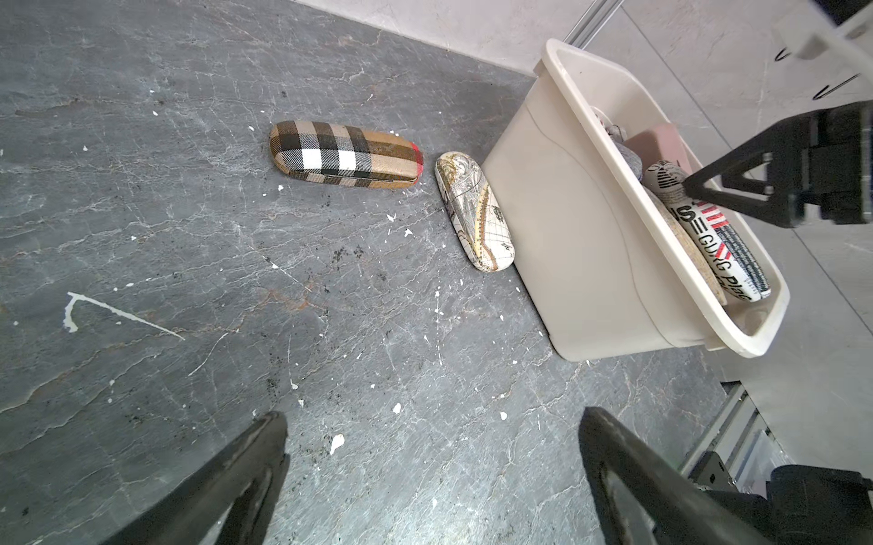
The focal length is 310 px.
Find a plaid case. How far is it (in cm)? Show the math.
Pixel: (319, 152)
Edges: (270, 146), (422, 165)
Size in the image = √((422 - 270)² + (165 - 146)²) = 153 px
Physical size ≈ 15.3 cm
Depth = focal length × physical size / size in the image = 310 × 15.3 / 153 = 31.0 cm
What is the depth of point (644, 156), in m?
0.356
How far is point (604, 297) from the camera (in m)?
0.302
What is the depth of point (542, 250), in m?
0.352
